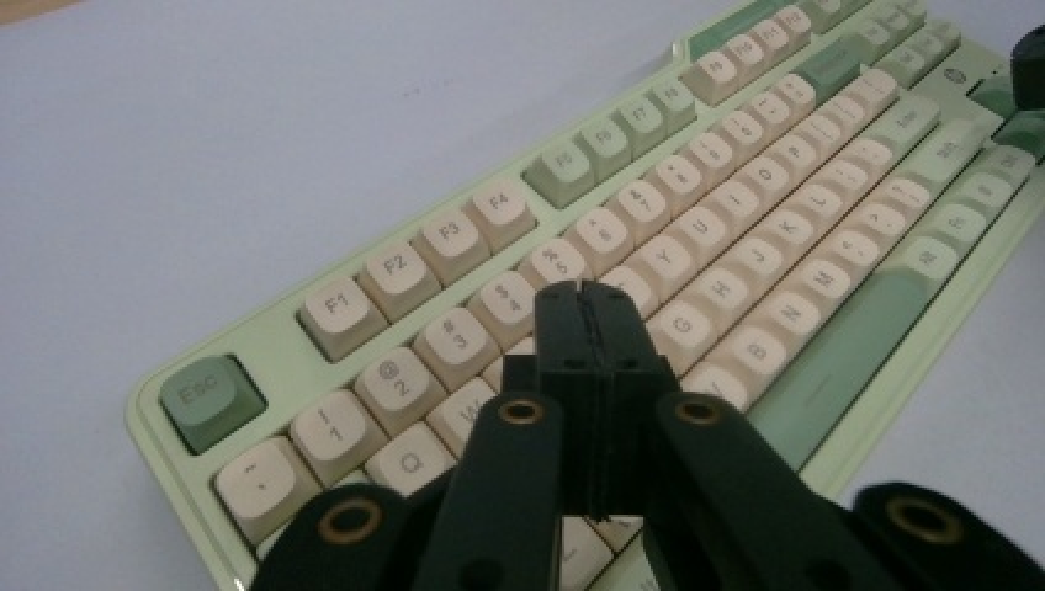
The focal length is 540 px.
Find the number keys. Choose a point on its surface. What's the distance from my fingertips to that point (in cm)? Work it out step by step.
Where the fingertips would meet: at (568, 331), depth ≈ 11.4 cm
Number keys: at (474, 328), depth ≈ 14.5 cm
Ahead = object depth - fingertip depth = 14.5 - 11.4 = 3.1 cm
Right of the fingertips ≈ -2.3 cm
Down from the fingertips ≈ 0.1 cm
Straight-line distance = √(ahead² + right² + down²) = √(3.1² + (-2.3)² + 0.1²) = 3.9 cm
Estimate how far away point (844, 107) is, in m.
0.211
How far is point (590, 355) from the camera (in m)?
0.078
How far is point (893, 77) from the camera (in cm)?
23.2
